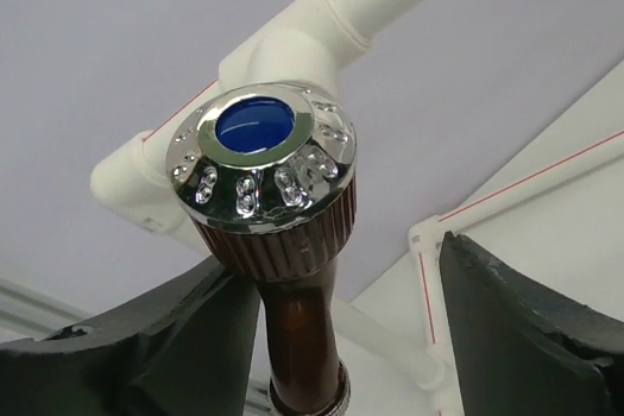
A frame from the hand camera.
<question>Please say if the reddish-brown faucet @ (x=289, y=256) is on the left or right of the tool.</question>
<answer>left</answer>
